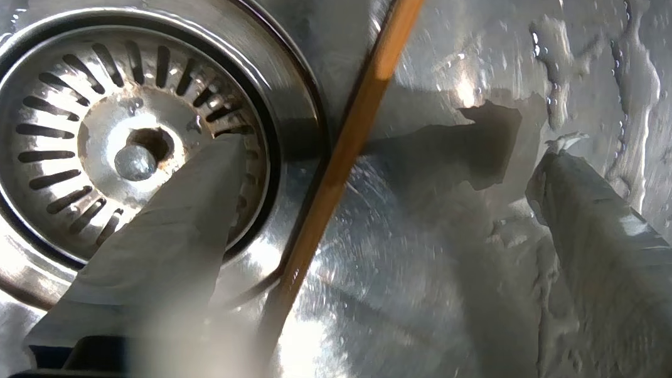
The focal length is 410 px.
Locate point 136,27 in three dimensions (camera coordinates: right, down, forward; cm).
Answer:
(-6.2, -5.0, 12.4)

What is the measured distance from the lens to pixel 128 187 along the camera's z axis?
0.14 m

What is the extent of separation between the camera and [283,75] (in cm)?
13.2

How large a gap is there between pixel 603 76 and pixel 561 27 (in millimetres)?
26

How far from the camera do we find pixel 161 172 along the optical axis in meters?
0.14

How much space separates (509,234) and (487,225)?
11 mm

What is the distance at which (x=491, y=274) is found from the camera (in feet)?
0.55

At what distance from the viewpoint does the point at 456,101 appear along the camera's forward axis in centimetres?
14.1

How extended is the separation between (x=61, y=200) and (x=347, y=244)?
0.327 ft

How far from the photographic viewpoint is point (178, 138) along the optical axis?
0.14 meters

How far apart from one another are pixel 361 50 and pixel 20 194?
0.399ft

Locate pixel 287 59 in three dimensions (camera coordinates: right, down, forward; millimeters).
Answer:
(-16, -43, 131)

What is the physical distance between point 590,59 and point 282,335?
6.18 inches

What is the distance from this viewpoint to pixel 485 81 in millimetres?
140

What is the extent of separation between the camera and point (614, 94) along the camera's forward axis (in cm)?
14.6

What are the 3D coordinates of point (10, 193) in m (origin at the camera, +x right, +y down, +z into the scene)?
(-0.106, 0.001, 0.134)

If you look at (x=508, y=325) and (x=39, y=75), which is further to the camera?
(x=508, y=325)

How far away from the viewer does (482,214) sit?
15.7cm

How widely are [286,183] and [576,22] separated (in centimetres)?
11.8
